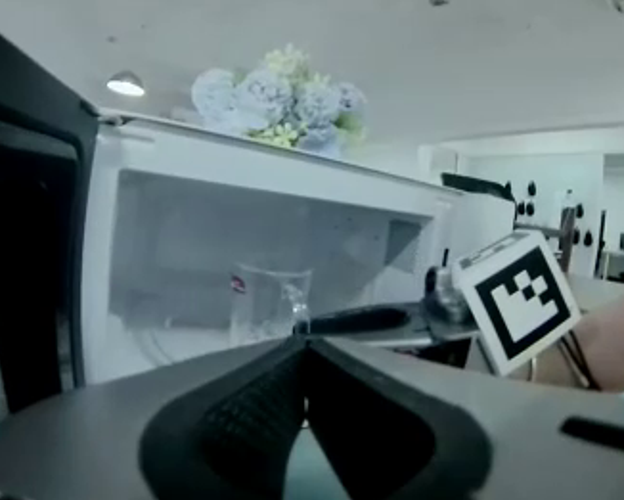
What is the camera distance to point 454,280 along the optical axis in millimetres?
208

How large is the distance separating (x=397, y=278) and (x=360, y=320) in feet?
0.354

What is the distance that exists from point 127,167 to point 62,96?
0.068 metres

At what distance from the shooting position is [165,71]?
15.026 ft

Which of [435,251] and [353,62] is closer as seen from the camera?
[435,251]

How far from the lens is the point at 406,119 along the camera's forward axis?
14.371 feet

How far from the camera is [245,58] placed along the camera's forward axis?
4411mm

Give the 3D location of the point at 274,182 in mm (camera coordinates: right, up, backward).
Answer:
(-26, 46, -193)

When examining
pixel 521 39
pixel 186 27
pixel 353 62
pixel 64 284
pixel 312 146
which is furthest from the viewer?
pixel 353 62

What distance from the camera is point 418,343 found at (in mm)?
179

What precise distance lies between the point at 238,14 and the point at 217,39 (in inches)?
30.32

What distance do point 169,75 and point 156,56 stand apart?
0.629 m

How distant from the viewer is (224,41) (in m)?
3.780

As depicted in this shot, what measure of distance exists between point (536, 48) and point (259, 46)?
4.181 m

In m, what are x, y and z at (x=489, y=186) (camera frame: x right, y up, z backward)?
(0.667, 0.217, -0.965)

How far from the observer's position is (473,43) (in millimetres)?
3152

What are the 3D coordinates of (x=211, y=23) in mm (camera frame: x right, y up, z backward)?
(-1530, 3299, -3321)

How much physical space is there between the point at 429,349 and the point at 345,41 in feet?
15.828

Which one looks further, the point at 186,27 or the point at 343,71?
the point at 343,71

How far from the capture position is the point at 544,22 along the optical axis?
2.337 m

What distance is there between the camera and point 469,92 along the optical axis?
3.418m

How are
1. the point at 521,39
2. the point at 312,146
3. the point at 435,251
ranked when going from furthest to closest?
1. the point at 521,39
2. the point at 435,251
3. the point at 312,146

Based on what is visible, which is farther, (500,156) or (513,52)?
(500,156)
